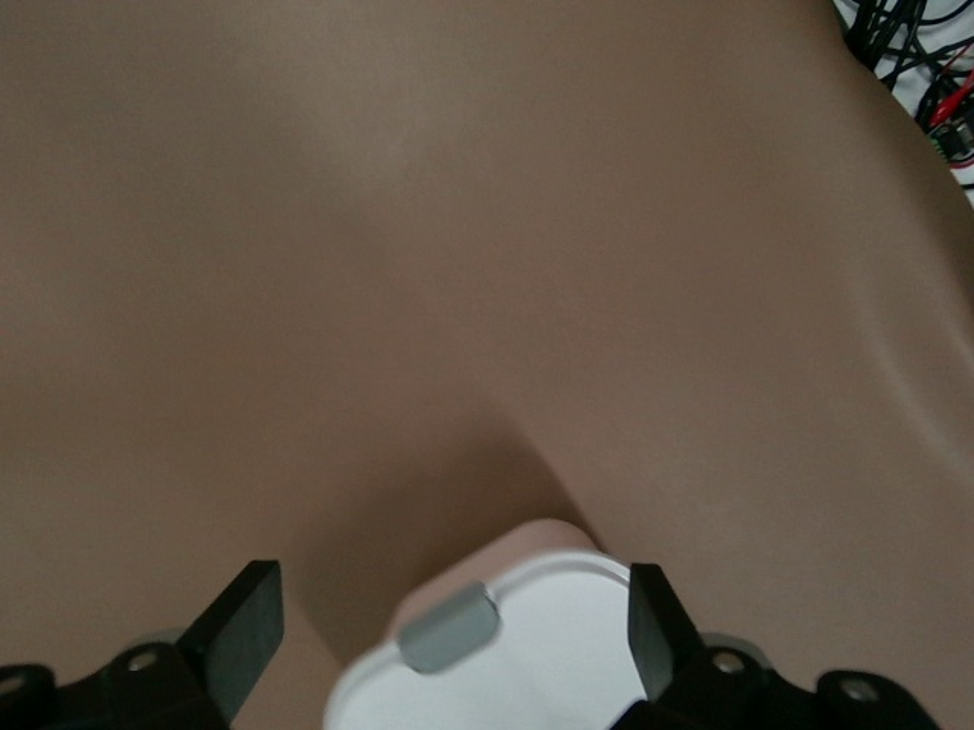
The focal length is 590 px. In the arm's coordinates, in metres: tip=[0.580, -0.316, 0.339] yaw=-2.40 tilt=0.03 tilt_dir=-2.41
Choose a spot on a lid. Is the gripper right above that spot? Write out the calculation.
Lid: pixel (525, 650)
Where the gripper would land: (469, 409)
Error right in the picture ≈ 0.033 m
Error up in the picture ≈ -0.129 m
Picture right, in the arm's axes = (cos(yaw), sin(yaw)) = (cos(-2.40), sin(-2.40)) = (-0.737, -0.675)
Picture up, in the arm's axes = (-sin(yaw), cos(yaw)) = (0.675, -0.737)
Move = error right * picture right + error up * picture up = 0.033 * (-0.737, -0.675) + (-0.129) * (0.675, -0.737) = (-0.111, 0.073) m
New position = tip + move = (0.580, -0.316) + (-0.111, 0.073) = (0.469, -0.243) m
Length of the move = sqrt((-0.111)^2 + 0.073^2) = 0.133 m
Lined up (within 0.02 m)? 0.133 >= 0.02, so no
